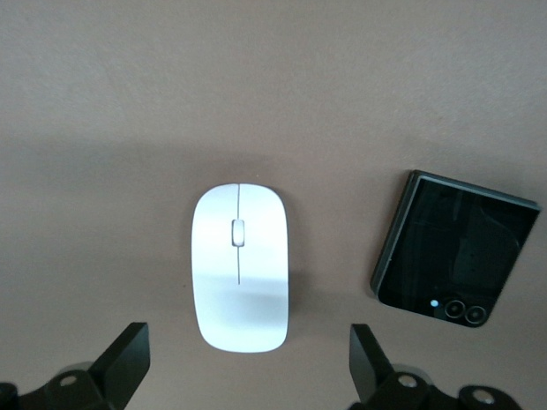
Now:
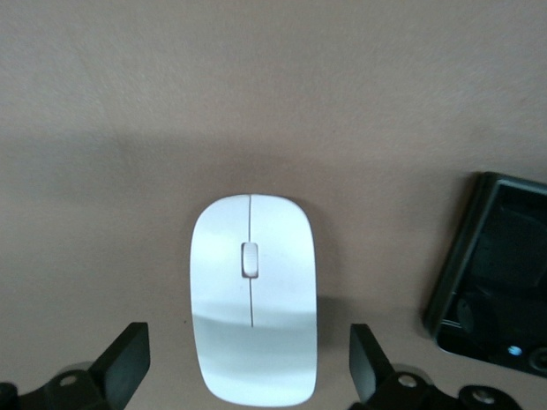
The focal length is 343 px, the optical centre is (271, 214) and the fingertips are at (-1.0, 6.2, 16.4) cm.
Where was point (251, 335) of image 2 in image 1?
[237, 292]
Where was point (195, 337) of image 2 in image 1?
[194, 294]
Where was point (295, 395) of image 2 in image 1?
[270, 343]
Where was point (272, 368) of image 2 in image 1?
[253, 319]
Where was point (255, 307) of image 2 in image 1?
[241, 269]
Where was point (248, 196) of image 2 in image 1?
[237, 184]
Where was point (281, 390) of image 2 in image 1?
[260, 339]
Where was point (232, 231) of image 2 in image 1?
[225, 211]
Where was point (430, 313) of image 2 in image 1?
[375, 277]
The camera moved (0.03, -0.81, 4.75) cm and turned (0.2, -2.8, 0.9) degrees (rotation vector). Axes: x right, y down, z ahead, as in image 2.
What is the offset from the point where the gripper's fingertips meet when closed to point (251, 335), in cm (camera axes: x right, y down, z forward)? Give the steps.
In image 1: (237, 292)
Lens distortion: small
Without the rotation = (237, 292) rotated by (-0.2, 2.8, -0.9) degrees = (255, 293)
Shift in y = 293 - 335 = -42 px
Pixels from centre = 293 - 214 = 79 px
Depth = (focal length * move down - pixels from centre * move ahead) / shift = (343 * (-0.81) - 79 * 4.75) / (-42) = (-277.83 - 375.25) / (-42) = -653.08 / (-42) = 15.5 cm
Right of the camera = (x - centre x) * depth / focal length = (251 - 271) * 15.5 / 343 = -0.9 cm
Down from the camera = (y - centre y) * depth / focal length = (335 - 214) * 15.5 / 343 = 5.5 cm
Offset = (right, down, depth) - fingertips = (-0.9, 5.5, 15.5) - (-1.0, 6.2, 16.4) = (0.1, -0.7, -0.9) cm
Between the fingers? yes
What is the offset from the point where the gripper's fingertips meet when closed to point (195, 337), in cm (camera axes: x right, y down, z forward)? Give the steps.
In image 1: (194, 294)
Lens distortion: small
Without the rotation = (194, 294) rotated by (-0.2, 2.8, -0.9) degrees = (213, 296)
Shift in y = 296 - 337 = -41 px
Pixels from centre = 296 - 214 = 82 px
Depth = (focal length * move down - pixels from centre * move ahead) / shift = (343 * (-0.81) - 82 * 4.75) / (-41) = (-277.83 - 389.5) / (-41) = -667.33 / (-41) = 16.3 cm
Right of the camera = (x - centre x) * depth / focal length = (195 - 271) * 16.3 / 343 = -3.6 cm
Down from the camera = (y - centre y) * depth / focal length = (337 - 214) * 16.3 / 343 = 5.8 cm
Offset = (right, down, depth) - fingertips = (-3.6, 5.8, 16.3) - (-1.0, 6.2, 16.4) = (-2.6, -0.4, -0.1) cm
Between the fingers? maybe
